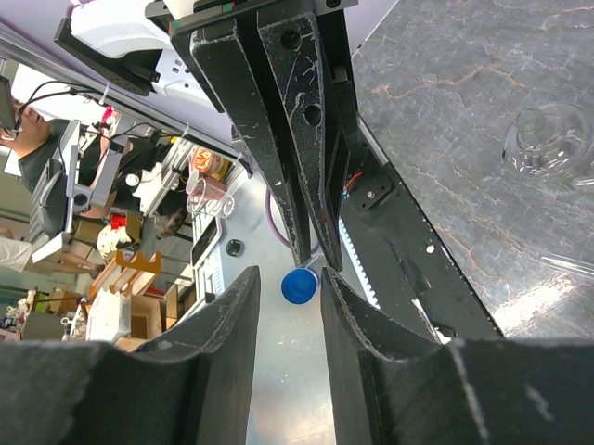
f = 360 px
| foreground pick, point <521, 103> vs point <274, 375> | point <521, 103> |
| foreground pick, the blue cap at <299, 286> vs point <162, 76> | blue cap at <299, 286> |
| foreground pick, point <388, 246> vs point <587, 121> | point <587, 121> |
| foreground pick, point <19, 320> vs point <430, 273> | point <430, 273> |
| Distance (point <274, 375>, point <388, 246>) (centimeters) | 29.5 |
